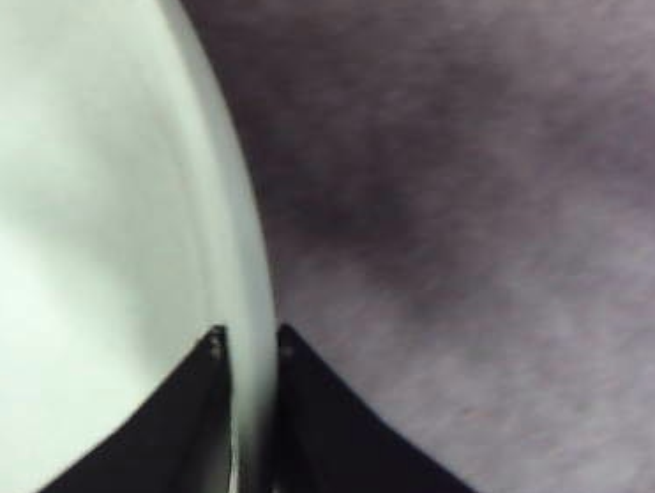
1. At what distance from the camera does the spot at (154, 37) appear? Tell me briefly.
I'd estimate 6.4 inches.
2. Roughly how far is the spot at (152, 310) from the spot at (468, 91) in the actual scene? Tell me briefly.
About 3.2 inches, straight-line.
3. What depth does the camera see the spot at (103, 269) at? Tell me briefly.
Close to 7.0 inches.
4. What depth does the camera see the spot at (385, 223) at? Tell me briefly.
The spot at (385, 223) sits about 6.7 inches away.
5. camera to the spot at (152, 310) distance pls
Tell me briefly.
6.8 inches or so.
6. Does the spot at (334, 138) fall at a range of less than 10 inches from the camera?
Yes
